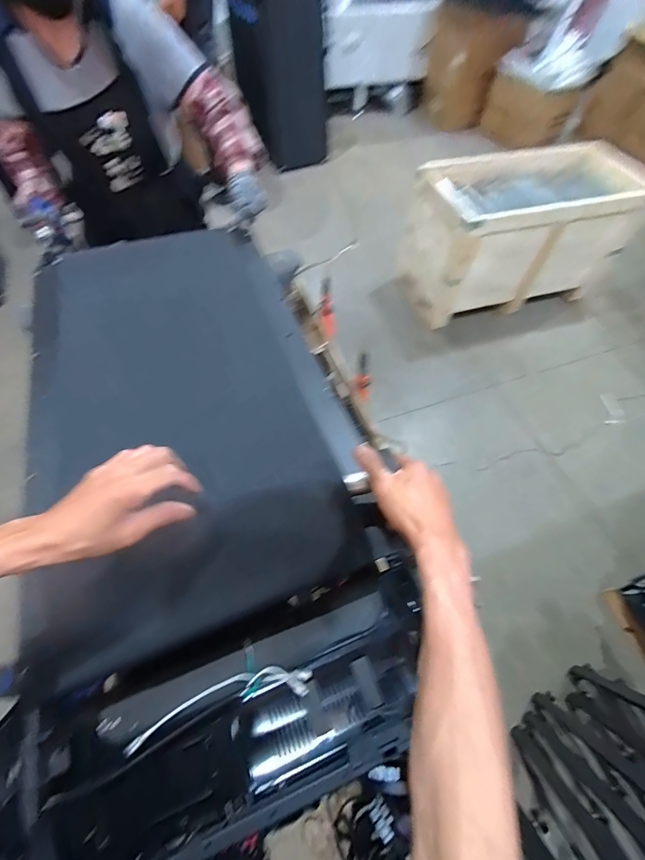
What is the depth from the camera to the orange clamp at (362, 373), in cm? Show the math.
Edges: (366, 352), (359, 398)
Physical size across the line of sight ≈ 12.9 cm
Size in pixels = √((366 − 359)² + (398 − 352)²) = 47 px
Focal length ≈ 360 px
Distance = focal length × physical size ÷ size in pixels = 360 × 12.9 ÷ 47 = 98.8 cm
